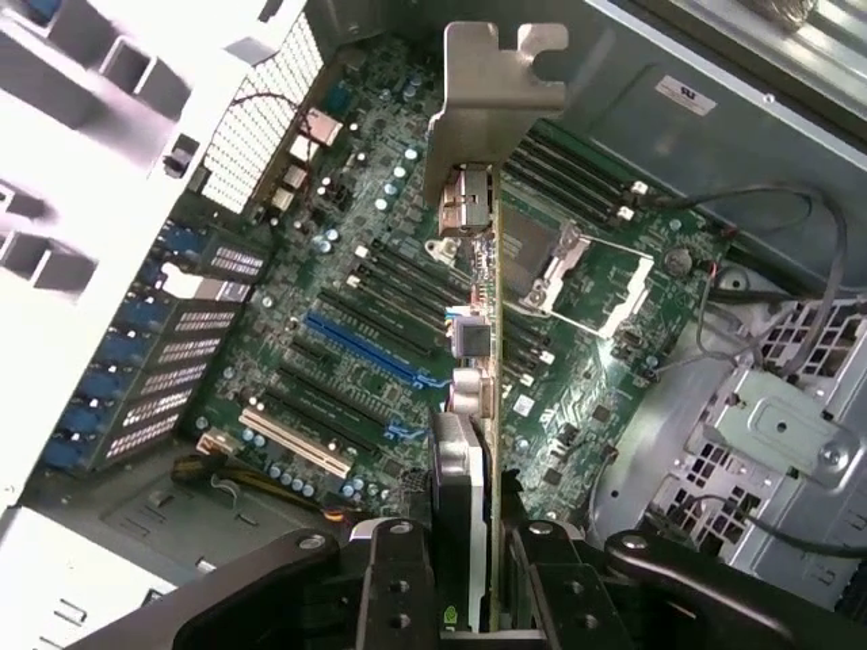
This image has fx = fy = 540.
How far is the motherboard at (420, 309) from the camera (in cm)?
37.9
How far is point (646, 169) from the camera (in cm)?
37.5
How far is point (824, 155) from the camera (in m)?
0.252
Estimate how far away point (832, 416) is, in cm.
31.6
